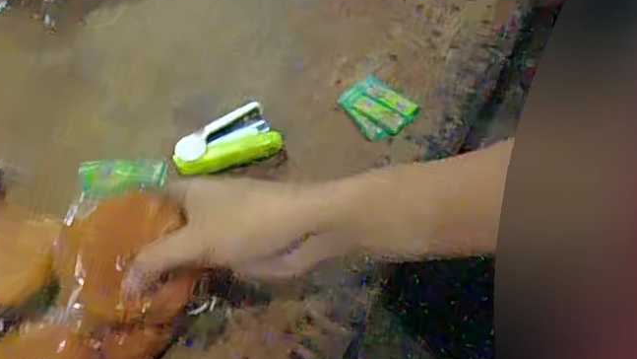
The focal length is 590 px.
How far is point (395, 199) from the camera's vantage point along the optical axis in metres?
0.38

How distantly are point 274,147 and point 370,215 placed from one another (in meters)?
0.14

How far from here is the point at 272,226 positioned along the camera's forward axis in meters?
0.38

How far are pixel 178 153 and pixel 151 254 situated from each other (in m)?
0.13

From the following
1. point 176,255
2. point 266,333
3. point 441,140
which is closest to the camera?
point 176,255

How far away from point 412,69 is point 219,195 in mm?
244

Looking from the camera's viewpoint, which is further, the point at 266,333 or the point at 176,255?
the point at 266,333

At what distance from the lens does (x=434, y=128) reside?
0.50 m

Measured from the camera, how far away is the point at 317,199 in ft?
1.25

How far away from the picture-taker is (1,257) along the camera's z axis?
0.42 meters

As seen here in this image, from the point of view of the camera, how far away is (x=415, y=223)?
15.10 inches

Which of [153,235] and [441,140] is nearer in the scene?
[153,235]

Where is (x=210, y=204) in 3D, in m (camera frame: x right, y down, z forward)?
(-0.068, 0.016, 0.385)

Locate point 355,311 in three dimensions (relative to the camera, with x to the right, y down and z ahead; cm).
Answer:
(2.7, 9.3, 42.5)

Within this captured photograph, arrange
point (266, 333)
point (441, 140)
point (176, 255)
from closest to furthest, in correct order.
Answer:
point (176, 255) → point (266, 333) → point (441, 140)

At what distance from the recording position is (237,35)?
0.69 metres

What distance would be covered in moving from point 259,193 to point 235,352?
0.367 ft

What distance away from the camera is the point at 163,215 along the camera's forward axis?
38.4 centimetres

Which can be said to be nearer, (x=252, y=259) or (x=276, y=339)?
(x=252, y=259)

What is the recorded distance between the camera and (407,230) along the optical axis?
0.38m

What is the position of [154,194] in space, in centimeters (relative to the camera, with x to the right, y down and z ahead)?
(-10.4, 0.9, 38.6)

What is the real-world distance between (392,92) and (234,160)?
0.495ft

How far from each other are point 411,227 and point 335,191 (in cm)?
5.5
